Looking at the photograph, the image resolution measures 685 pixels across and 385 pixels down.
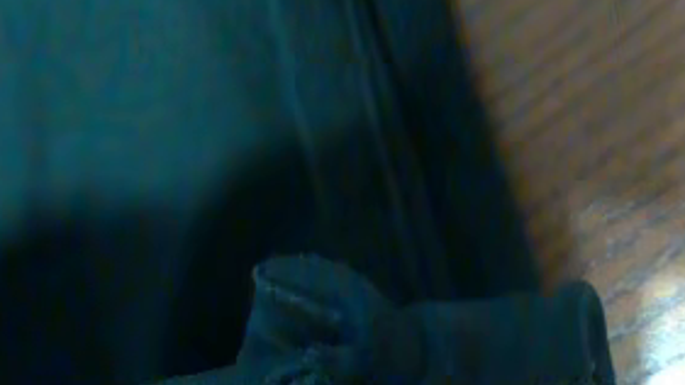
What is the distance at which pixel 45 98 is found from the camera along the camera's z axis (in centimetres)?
18.4

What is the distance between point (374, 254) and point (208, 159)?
4.1cm

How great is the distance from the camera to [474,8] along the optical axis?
15.0 centimetres

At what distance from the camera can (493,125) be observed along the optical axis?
15.0 cm

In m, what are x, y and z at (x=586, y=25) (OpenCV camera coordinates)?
(0.045, -0.031, 0.142)

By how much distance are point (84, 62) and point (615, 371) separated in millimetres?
129

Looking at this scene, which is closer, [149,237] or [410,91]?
[410,91]

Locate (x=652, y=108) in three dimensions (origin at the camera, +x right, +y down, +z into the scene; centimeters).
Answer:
(5.7, -1.5, 13.8)

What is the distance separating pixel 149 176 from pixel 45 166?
0.027m

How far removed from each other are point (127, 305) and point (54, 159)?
0.037m

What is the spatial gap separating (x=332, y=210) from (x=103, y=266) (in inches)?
2.15

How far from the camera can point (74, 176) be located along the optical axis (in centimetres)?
18.1

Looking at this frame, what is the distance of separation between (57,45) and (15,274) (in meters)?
0.052

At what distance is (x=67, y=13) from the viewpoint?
182 mm

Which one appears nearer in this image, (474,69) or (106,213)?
(474,69)

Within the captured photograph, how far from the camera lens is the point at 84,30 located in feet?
0.591

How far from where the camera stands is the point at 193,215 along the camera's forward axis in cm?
17.0

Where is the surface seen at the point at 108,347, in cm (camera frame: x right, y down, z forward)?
(-4.9, 3.3, 17.7)

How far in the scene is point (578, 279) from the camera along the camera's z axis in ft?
0.477

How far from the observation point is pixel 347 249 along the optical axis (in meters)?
0.155
